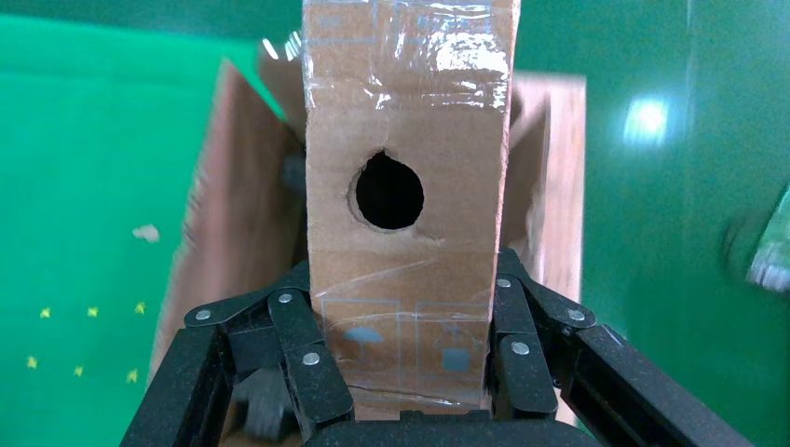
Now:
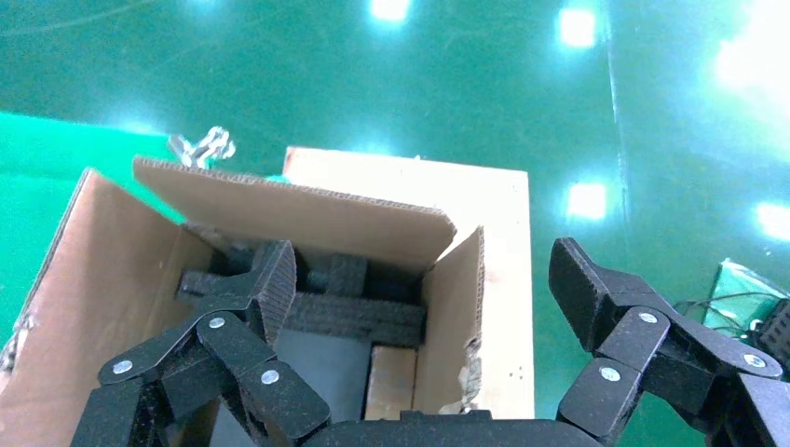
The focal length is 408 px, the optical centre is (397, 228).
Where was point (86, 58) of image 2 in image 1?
out of view
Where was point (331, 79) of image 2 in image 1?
out of view
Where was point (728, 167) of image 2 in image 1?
out of view
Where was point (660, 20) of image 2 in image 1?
out of view
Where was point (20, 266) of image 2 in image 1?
[160, 158]
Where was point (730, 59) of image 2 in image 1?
out of view
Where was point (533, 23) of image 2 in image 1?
out of view
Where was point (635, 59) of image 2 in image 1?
out of view
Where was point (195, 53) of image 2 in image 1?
out of view
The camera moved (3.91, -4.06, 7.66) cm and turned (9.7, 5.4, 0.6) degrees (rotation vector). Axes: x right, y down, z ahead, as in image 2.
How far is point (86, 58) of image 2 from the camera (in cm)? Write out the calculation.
Match in image 1: out of view, so can't triangulate
Estimated depth ≈ 46.1 cm
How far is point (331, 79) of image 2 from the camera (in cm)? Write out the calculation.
Match in image 1: out of view, so can't triangulate
Estimated depth ≈ 48.0 cm
